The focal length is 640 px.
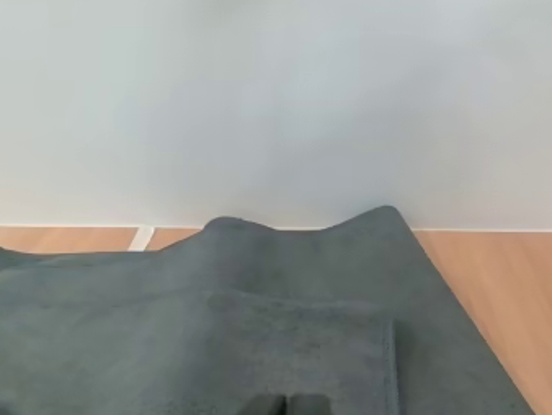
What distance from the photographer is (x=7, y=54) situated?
0.455 m

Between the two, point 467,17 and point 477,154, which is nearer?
point 467,17

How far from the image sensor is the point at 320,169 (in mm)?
473

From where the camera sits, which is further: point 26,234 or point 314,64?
point 26,234

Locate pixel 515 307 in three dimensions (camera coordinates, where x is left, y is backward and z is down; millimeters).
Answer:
(-153, -386, 64)

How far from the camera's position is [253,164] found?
1.562 ft

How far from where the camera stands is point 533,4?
1.321ft

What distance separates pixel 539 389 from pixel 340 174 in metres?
0.217

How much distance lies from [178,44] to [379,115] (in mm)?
143

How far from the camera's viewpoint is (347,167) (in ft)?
1.541

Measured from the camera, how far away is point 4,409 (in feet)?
1.053

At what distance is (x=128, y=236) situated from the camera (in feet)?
1.620

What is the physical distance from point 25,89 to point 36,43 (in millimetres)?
34

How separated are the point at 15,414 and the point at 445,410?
0.209 m

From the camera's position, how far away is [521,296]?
397 millimetres

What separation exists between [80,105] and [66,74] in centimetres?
2.2

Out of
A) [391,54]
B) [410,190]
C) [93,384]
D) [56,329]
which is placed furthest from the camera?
[410,190]

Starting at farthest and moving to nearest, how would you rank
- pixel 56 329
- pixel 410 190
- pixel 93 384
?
pixel 410 190, pixel 56 329, pixel 93 384

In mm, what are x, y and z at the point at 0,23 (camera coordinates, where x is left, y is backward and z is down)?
(176, -446, -118)

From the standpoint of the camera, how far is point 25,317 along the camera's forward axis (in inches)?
15.42

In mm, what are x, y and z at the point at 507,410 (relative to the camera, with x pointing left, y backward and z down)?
(-115, -297, 101)

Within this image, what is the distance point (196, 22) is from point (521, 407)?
1.016 feet
